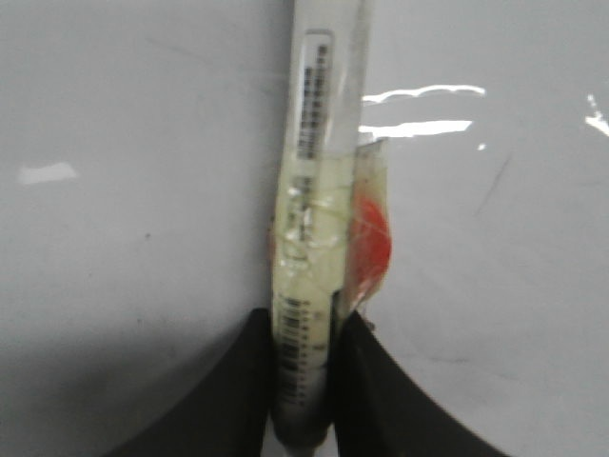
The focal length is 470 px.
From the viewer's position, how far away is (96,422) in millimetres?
132

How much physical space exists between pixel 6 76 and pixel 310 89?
0.075 m

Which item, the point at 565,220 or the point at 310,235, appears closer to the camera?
the point at 310,235

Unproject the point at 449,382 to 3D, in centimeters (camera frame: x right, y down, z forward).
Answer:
(4.1, 4.9, 13.3)

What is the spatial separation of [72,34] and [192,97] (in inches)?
1.17

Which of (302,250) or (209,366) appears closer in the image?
(302,250)

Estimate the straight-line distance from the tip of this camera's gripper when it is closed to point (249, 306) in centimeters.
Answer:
1.9

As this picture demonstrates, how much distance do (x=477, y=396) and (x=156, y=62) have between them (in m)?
0.124

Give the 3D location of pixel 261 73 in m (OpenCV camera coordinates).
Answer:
(-0.011, -0.032, 0.112)

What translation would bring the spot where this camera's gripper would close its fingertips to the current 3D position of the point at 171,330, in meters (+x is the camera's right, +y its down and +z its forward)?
(-0.035, 0.000, 0.010)

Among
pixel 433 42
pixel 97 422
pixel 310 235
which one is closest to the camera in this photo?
pixel 310 235

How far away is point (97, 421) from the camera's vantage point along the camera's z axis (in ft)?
0.434

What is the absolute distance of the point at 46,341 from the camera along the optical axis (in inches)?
4.96

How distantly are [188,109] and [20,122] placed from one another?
0.040 meters

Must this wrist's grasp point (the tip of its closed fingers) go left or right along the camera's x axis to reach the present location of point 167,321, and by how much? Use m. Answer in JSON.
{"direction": "left", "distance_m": 0.036}

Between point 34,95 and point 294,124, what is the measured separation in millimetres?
66

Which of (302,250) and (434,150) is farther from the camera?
(434,150)

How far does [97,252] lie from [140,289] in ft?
0.047

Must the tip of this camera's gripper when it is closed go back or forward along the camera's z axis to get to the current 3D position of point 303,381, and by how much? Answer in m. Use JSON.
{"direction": "back", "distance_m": 0.020}

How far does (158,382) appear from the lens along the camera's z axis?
130 millimetres

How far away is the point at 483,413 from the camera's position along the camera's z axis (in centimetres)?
13.6

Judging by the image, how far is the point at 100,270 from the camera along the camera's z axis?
0.400 feet

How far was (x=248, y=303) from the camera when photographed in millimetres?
125

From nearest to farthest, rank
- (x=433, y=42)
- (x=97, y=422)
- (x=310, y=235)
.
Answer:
(x=310, y=235) → (x=433, y=42) → (x=97, y=422)

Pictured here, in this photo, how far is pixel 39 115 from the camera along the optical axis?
11.2cm

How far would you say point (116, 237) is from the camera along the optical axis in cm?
12.0

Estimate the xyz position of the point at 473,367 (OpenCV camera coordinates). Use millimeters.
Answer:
(47, 44, 132)
